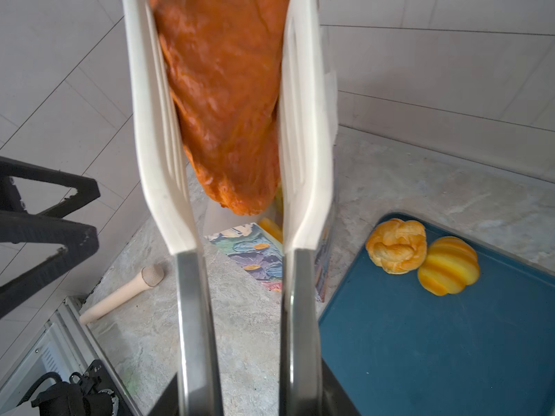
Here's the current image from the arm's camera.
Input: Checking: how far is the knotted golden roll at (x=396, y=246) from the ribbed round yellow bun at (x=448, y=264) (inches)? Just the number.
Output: 2.7
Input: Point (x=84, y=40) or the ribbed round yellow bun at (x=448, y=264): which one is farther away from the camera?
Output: point (x=84, y=40)
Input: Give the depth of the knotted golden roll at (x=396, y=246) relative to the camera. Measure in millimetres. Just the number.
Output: 395
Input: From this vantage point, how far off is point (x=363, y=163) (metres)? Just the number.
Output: 0.539
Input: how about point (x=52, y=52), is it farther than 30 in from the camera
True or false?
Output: False.
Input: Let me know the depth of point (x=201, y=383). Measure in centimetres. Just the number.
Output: 5.7
